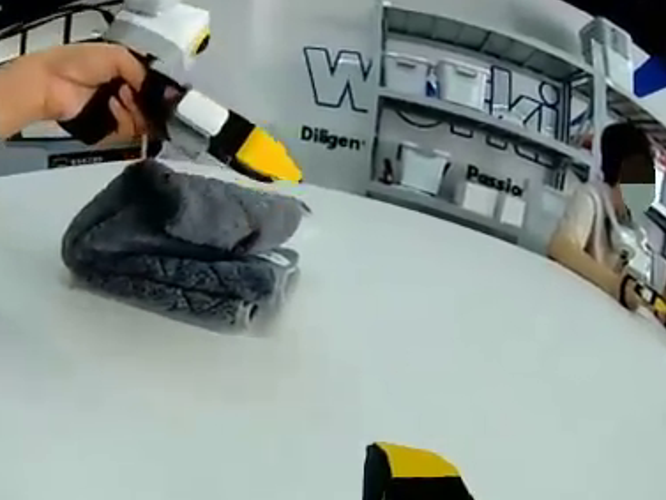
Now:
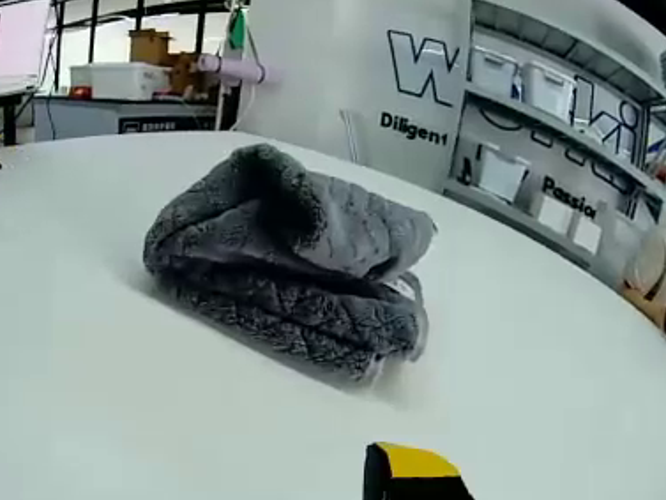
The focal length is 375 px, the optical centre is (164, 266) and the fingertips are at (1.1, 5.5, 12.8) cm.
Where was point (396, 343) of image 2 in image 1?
[257, 290]
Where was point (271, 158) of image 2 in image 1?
[148, 167]
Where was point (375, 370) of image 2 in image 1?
[244, 313]
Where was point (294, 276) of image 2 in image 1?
[175, 254]
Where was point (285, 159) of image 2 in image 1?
[157, 166]
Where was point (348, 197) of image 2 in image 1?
[205, 187]
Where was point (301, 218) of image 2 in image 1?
[169, 207]
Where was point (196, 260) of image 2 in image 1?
[101, 252]
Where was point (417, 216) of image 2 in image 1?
[281, 199]
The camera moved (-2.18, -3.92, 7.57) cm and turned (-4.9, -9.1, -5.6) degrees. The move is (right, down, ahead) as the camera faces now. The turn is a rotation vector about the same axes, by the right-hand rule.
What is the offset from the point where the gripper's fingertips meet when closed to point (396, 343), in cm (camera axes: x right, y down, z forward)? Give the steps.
Same point in image 1: (257, 290)
Lens distortion: too large to triangulate
Estimated depth ≈ 18.0 cm
Right of the camera ≈ 13.2 cm
Down from the camera ≈ 4.4 cm
Offset = (right, down, depth) - fingertips = (13.2, 4.4, 18.0) - (1.1, 5.5, 12.8) = (12.1, -1.1, 5.2) cm
Between the fingers? no
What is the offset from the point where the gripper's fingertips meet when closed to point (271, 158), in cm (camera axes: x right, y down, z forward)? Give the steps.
Same point in image 1: (148, 167)
Lens distortion: too large to triangulate
Estimated depth ≈ 21.9 cm
Right of the camera ≈ 6.6 cm
Down from the camera ≈ -6.7 cm
Offset = (right, down, depth) - fingertips = (6.6, -6.7, 21.9) - (1.1, 5.5, 12.8) = (5.5, -12.2, 9.1) cm
Between the fingers? no
